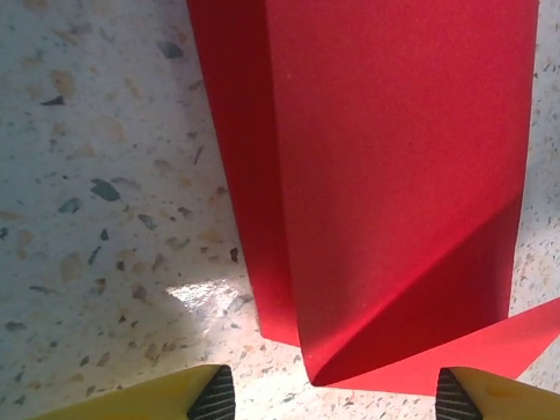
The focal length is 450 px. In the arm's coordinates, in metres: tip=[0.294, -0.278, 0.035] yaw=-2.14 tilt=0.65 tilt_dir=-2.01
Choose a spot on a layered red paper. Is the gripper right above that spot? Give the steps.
Layered red paper: pixel (368, 67)
Spot straight below the gripper: (294, 349)
Error right in the picture ≈ 0.022 m
Error up in the picture ≈ 0.062 m
Picture right, in the arm's axes = (cos(yaw), sin(yaw)) = (cos(-2.14), sin(-2.14)) = (-0.539, -0.842)
Picture up, in the arm's axes = (-sin(yaw), cos(yaw)) = (0.842, -0.539)
Move = error right * picture right + error up * picture up = 0.022 * (-0.539, -0.842) + 0.062 * (0.842, -0.539) = (0.040, -0.052) m
New position = tip + move = (0.294, -0.278) + (0.040, -0.052) = (0.334, -0.330) m
Length of the move = sqrt(0.040^2 + (-0.052)^2) = 0.066 m
Lined up (within 0.02 m)? 0.066 >= 0.02, so no
